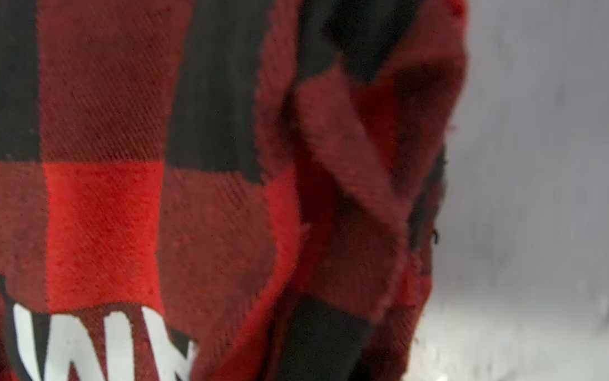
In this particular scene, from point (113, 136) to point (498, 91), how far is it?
0.105m

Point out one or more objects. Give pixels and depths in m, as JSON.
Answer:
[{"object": "shirt", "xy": [114, 191], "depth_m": 0.078}]

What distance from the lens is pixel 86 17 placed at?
0.073m

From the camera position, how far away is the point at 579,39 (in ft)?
0.389

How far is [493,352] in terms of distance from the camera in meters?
0.132

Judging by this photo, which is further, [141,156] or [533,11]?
[533,11]

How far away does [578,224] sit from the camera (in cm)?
12.3

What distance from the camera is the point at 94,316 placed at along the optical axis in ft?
0.287

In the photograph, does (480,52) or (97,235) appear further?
(480,52)

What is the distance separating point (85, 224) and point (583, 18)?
133 mm

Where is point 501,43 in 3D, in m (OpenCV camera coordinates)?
(0.050, -0.036, 0.122)

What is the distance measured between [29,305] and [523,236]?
146mm

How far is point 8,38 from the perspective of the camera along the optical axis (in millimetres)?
78

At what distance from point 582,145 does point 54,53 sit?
0.440 feet

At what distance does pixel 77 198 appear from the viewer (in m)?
0.080

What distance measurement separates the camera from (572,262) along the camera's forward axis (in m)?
0.125

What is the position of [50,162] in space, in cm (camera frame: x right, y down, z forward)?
(-6.1, -0.7, 7.9)
